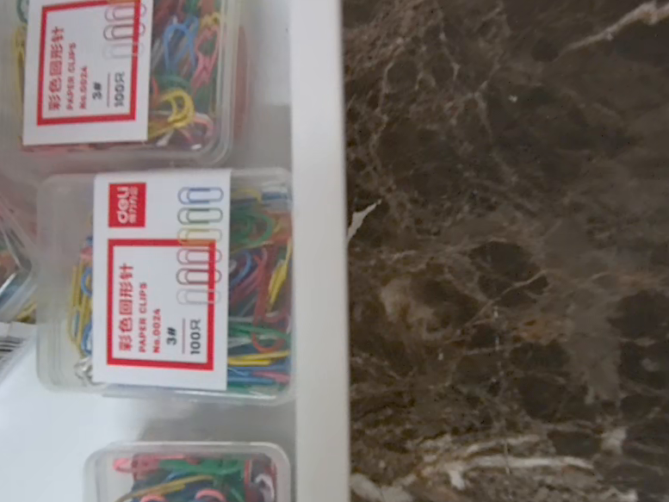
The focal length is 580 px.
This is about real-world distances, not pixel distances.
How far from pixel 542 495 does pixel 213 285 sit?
0.312ft

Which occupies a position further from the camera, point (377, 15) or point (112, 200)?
point (377, 15)

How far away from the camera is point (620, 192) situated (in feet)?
0.483

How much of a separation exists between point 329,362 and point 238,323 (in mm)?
54

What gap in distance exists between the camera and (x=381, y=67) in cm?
16.4

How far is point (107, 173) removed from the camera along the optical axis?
14.2cm

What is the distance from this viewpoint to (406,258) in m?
0.156

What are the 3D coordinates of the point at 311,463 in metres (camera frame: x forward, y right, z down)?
(0.081, -0.003, 0.029)

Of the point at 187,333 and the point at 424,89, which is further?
the point at 424,89

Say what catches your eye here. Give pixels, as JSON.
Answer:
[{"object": "storage box", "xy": [318, 177]}]

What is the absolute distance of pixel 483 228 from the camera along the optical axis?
153 millimetres

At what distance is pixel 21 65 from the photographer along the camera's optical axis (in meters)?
0.157

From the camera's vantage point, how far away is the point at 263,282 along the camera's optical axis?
0.134 metres

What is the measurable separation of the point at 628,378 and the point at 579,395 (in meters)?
0.012

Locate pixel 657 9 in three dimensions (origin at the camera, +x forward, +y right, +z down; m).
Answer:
(0.151, 0.078, -0.053)

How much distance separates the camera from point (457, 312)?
0.496 feet

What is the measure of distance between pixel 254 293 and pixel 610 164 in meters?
0.092
